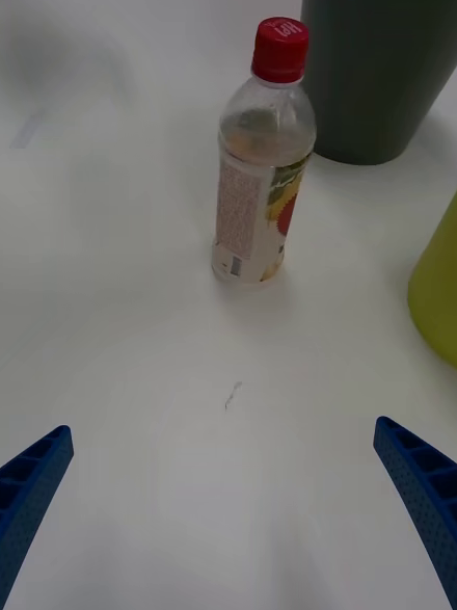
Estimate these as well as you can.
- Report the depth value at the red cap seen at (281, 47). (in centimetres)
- 22.5cm.
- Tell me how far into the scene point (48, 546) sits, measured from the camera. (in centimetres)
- 24.6cm.
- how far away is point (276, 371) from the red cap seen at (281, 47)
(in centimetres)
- 22.7cm.
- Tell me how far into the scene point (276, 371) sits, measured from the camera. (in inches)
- 13.4in.
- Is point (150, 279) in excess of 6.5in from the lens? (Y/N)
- Y.
